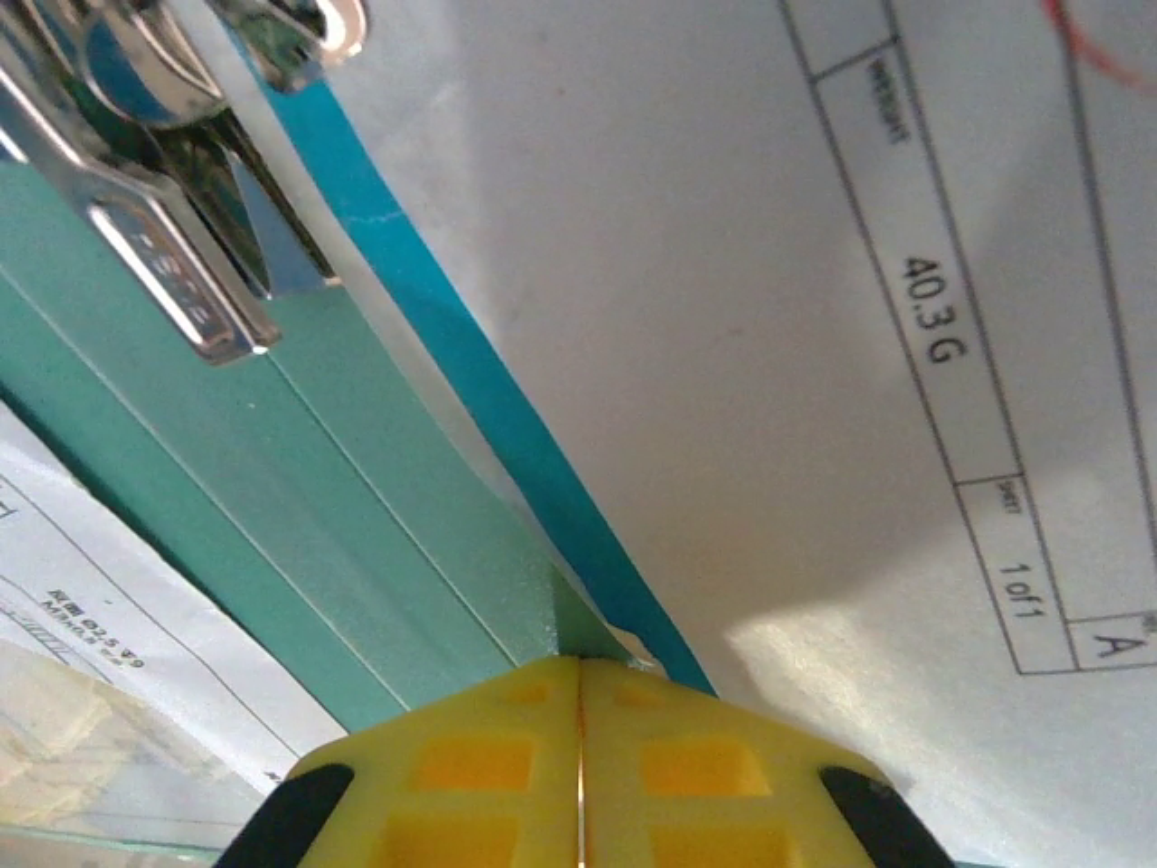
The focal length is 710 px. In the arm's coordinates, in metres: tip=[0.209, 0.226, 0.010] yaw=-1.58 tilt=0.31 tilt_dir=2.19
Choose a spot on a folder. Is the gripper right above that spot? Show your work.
Folder: pixel (217, 471)
Going straight down, the gripper lands at: (585, 688)
Offset right in the image ≈ -0.043 m
Offset up in the image ≈ 0.032 m
Image right, in the arm's axes = (cos(yaw), sin(yaw)) = (cos(-1.58), sin(-1.58)) = (-0.009, -1.000)
Image up, in the arm's axes = (-sin(yaw), cos(yaw)) = (1.000, -0.009)
Move = offset right × image right + offset up × image up = -0.043 × (-0.009, -1.000) + 0.032 × (1.000, -0.009) = (0.032, 0.043) m
Goal = tip + move = (0.209, 0.226) + (0.032, 0.043) = (0.241, 0.269) m
Length of the move = √(0.032² + 0.043²) = 0.054 m
Lined up (within 0.02 m)? 0.054 ≥ 0.02, so no
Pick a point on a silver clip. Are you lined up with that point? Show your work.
Silver clip: pixel (172, 272)
Going straight down, the gripper lands at: (585, 688)
Offset right in the image ≈ -0.032 m
Offset up in the image ≈ 0.061 m
Image right, in the arm's axes = (cos(yaw), sin(yaw)) = (cos(-1.58), sin(-1.58)) = (-0.009, -1.000)
Image up, in the arm's axes = (-sin(yaw), cos(yaw)) = (1.000, -0.009)
Move = offset right × image right + offset up × image up = -0.032 × (-0.009, -1.000) + 0.061 × (1.000, -0.009) = (0.061, 0.031) m
Goal = tip + move = (0.209, 0.226) + (0.061, 0.031) = (0.270, 0.257) m
Length of the move = √(0.061² + 0.031²) = 0.068 m
Lined up (within 0.02 m)? 0.068 ≥ 0.02, so no
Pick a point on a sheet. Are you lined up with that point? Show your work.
Sheet: pixel (812, 272)
Going straight down, the gripper lands at: (585, 688)
Offset right in the image ≈ 0.016 m
Offset up in the image ≈ 0.063 m
Image right, in the arm's axes = (cos(yaw), sin(yaw)) = (cos(-1.58), sin(-1.58)) = (-0.009, -1.000)
Image up, in the arm's axes = (-sin(yaw), cos(yaw)) = (1.000, -0.009)
Move = offset right × image right + offset up × image up = 0.016 × (-0.009, -1.000) + 0.063 × (1.000, -0.009) = (0.063, -0.017) m
Goal = tip + move = (0.209, 0.226) + (0.063, -0.017) = (0.272, 0.209) m
Length of the move = √(0.063² + (-0.017)²) = 0.065 m
Lined up (within 0.02 m)? 0.065 ≥ 0.02, so no
